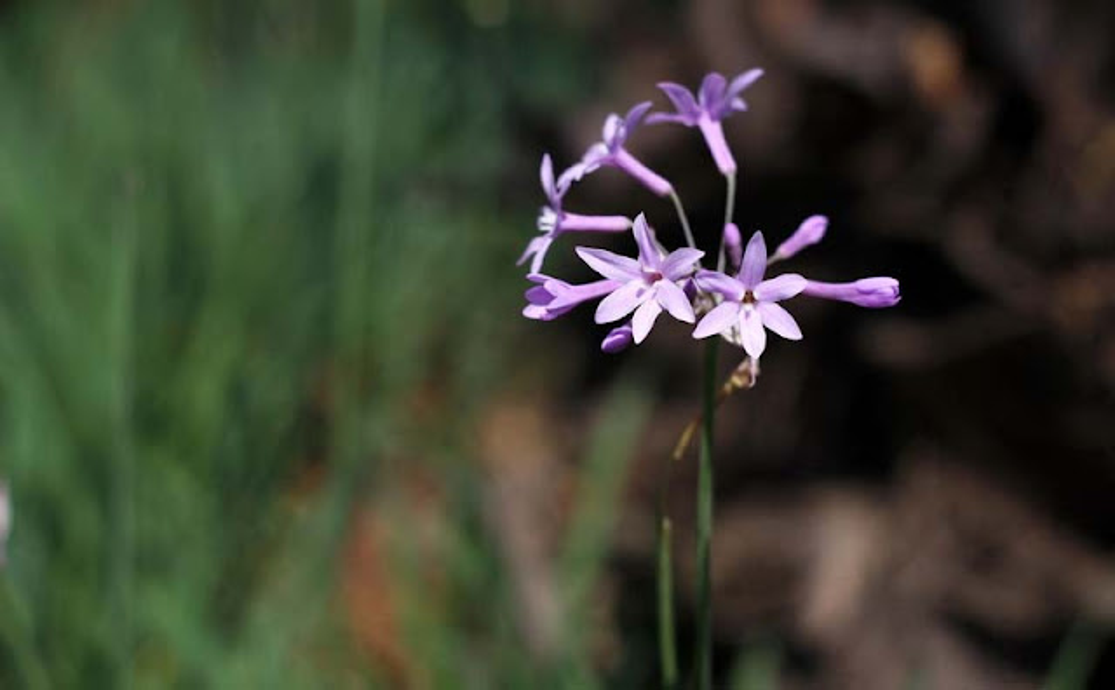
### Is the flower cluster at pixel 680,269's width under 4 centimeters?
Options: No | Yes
No

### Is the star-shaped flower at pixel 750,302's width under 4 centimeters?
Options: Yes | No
Yes

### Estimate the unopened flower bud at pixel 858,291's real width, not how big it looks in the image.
0.5 centimeters

